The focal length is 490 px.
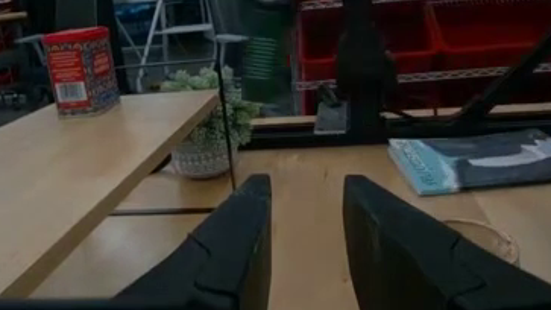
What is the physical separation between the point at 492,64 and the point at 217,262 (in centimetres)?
224.6

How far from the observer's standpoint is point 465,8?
2.112 metres

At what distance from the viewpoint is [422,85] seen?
2.096 metres

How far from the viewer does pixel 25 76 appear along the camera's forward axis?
11.500ft

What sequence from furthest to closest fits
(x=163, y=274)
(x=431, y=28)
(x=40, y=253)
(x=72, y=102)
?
1. (x=431, y=28)
2. (x=72, y=102)
3. (x=40, y=253)
4. (x=163, y=274)

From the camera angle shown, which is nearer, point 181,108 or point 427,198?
point 181,108

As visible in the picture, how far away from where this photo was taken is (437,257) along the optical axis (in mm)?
71

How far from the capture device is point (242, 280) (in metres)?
0.066

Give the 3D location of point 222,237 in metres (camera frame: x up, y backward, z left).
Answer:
(-0.013, -0.077, 0.008)

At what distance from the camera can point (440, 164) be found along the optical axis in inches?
24.76

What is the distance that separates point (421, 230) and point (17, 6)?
4379 mm

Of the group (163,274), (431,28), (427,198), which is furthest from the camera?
(431,28)

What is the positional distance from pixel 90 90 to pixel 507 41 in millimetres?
2047

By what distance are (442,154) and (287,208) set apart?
0.777 ft

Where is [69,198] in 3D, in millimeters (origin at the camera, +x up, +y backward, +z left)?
(-25, -285, 120)

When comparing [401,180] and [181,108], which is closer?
[181,108]

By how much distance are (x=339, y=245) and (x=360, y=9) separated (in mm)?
344

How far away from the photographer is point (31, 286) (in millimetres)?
216

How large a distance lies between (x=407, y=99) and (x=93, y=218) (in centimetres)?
198.4

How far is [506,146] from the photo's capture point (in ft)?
2.204

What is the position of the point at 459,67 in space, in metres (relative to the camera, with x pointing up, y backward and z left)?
(0.373, -2.079, -0.783)

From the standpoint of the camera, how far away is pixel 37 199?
0.942 feet

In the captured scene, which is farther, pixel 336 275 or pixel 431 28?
pixel 431 28
